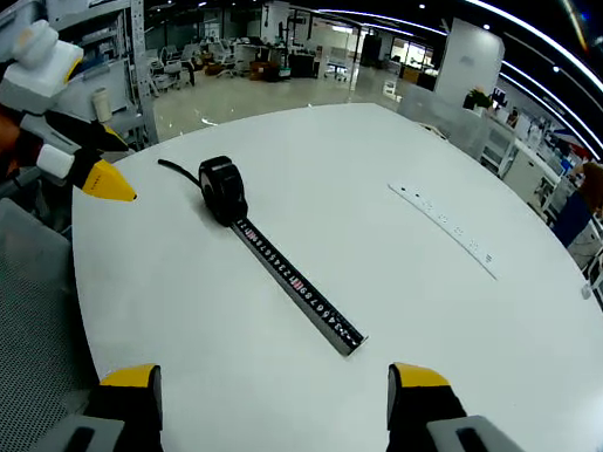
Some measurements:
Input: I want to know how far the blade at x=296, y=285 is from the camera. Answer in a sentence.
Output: The blade at x=296, y=285 is at a depth of 28.4cm.
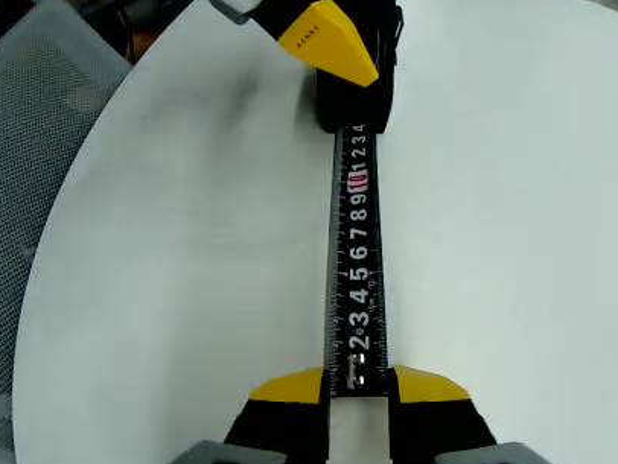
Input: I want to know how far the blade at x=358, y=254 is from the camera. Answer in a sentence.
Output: The blade at x=358, y=254 is at a depth of 13.1cm.
